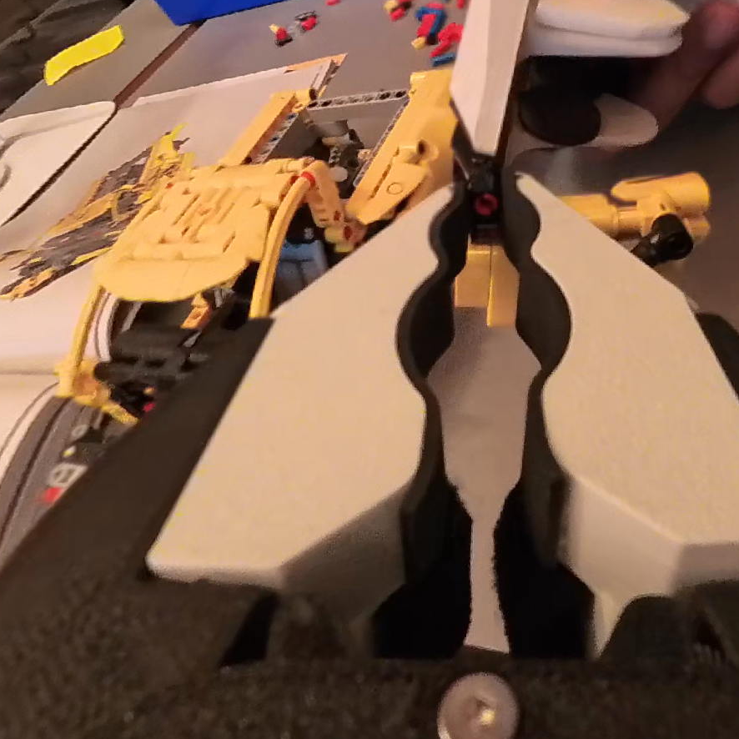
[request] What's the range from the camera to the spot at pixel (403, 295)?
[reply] ~9.9 centimetres
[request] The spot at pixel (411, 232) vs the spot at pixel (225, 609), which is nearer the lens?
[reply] the spot at pixel (225, 609)
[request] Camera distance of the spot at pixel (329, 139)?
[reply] ~31.4 centimetres
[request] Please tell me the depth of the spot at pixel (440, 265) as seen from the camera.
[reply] ~10.5 centimetres
